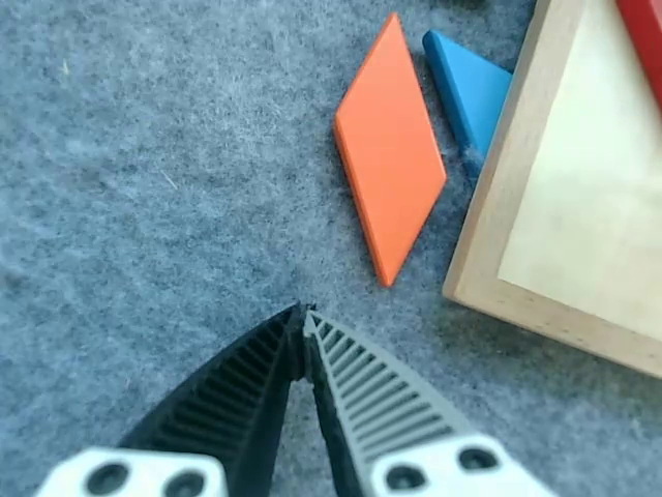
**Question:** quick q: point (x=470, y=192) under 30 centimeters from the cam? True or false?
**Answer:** True

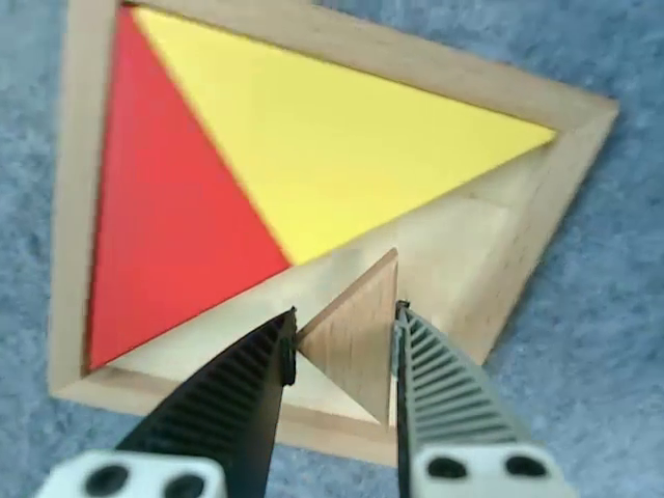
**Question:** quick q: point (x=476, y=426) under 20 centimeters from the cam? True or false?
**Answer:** True

